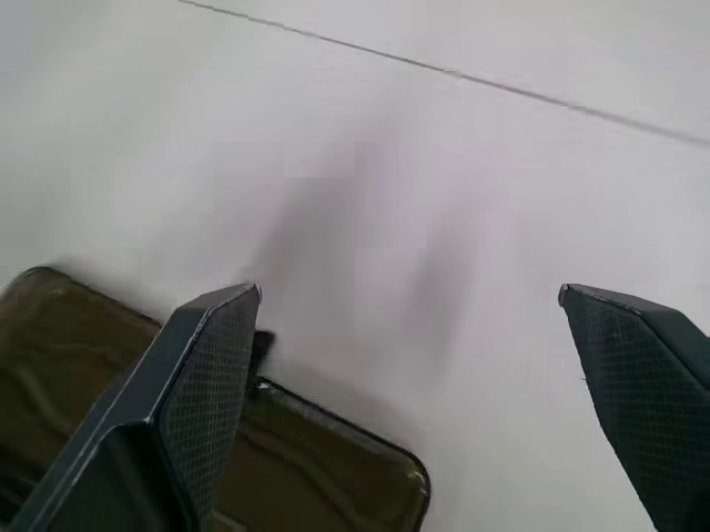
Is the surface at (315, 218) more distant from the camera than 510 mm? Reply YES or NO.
NO
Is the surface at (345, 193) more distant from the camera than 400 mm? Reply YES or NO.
NO
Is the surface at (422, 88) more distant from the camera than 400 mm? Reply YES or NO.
NO
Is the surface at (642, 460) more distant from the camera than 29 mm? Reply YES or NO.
YES
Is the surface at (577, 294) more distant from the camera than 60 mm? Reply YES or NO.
YES
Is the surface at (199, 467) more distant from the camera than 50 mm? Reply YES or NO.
YES
